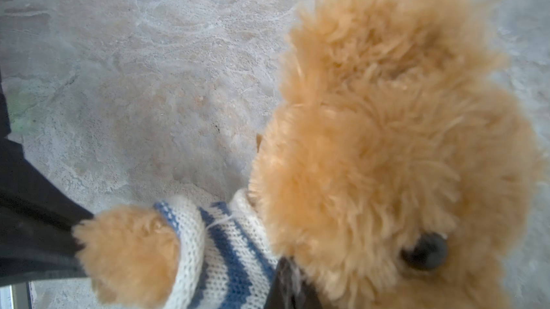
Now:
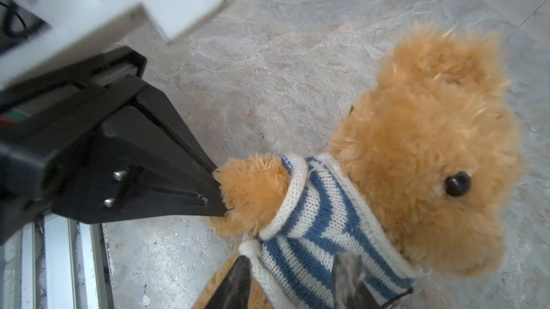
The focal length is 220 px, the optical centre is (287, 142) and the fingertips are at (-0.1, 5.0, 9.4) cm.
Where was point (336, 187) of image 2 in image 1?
[249, 250]
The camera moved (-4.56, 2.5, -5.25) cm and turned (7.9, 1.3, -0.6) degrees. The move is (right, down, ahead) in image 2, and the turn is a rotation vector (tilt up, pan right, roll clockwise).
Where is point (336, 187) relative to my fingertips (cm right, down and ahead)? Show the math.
In image 1: (249, 250)
Lens distortion: small
Without the rotation = (249, 250) rotated by (-7.9, -1.3, 0.6) degrees = (239, 291)
Shift in y = 291 - 187 = 104 px
Pixels from centre = 291 - 142 = 149 px
Depth = (focal length * move down - pixels from centre * move ahead) / shift = (220 * 2.5 - 149 * (-5.25)) / 104 = (550 - (-782.25)) / 104 = 1332.25 / 104 = 12.8 cm
Right of the camera = (x - centre x) * depth / focal length = (336 - 287) * 12.8 / 220 = 2.9 cm
Down from the camera = (y - centre y) * depth / focal length = (187 - 142) * 12.8 / 220 = 2.6 cm
Offset = (right, down, depth) - fingertips = (2.9, 2.6, 12.8) - (-0.1, 5.0, 9.4) = (3.0, -2.4, 3.4) cm
Between the fingers? no
